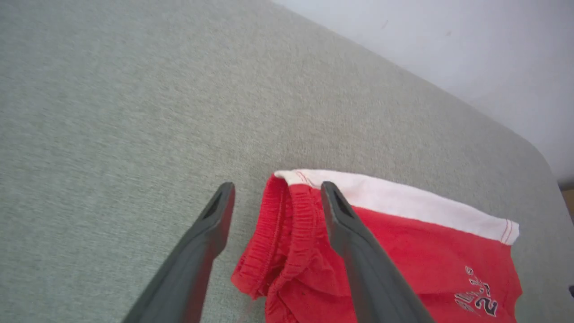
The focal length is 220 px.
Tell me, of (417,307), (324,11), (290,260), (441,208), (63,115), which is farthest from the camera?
(324,11)

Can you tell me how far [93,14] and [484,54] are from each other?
679 mm

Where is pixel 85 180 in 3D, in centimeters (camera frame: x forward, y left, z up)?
(15.7, 14.5, -1.8)

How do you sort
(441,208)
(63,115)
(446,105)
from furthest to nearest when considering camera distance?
(446,105)
(441,208)
(63,115)

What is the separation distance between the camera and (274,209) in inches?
6.53

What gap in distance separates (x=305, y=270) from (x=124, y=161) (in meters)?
0.160

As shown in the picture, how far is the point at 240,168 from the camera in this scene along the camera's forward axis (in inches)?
7.60

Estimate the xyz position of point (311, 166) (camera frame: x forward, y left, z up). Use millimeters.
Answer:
(217, -26, -11)

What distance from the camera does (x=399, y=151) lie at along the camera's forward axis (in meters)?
0.273

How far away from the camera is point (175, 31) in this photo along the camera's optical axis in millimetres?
235

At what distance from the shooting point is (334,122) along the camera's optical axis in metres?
0.253

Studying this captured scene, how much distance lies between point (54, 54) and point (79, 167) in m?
0.114

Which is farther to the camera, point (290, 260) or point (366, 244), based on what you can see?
point (290, 260)

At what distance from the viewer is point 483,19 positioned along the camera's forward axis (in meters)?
0.406

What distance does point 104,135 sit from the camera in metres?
0.170

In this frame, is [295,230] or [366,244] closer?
[366,244]

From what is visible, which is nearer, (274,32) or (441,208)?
(441,208)

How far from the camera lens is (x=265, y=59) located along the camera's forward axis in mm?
261

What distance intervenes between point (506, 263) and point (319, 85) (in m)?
0.319

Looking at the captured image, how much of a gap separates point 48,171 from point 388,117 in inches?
13.58

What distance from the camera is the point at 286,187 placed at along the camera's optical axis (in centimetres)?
17.2

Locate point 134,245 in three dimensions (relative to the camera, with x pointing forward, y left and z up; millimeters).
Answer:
(154, 106, -63)

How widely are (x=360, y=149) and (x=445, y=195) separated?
13.0 centimetres
